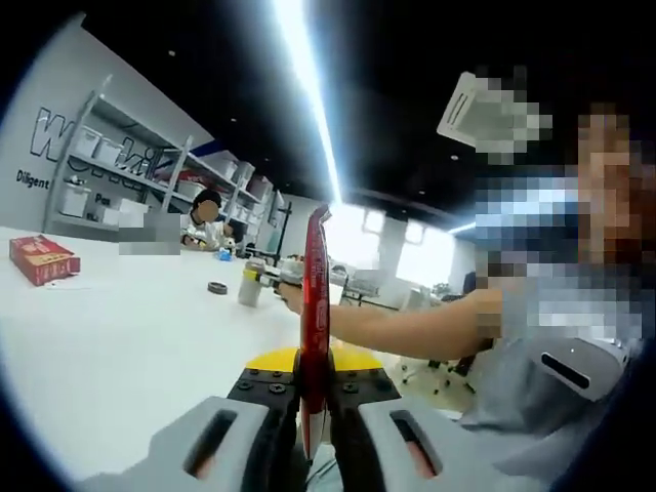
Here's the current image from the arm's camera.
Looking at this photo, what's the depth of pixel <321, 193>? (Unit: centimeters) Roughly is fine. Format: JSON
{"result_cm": 532}
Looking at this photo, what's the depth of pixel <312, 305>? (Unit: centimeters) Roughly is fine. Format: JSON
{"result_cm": 10}
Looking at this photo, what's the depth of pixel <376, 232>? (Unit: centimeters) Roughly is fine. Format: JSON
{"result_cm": 510}
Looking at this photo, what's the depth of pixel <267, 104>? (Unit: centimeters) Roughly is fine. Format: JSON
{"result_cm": 227}
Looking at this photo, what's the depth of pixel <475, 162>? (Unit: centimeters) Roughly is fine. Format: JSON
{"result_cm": 212}
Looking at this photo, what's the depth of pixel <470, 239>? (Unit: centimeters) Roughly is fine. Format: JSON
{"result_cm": 464}
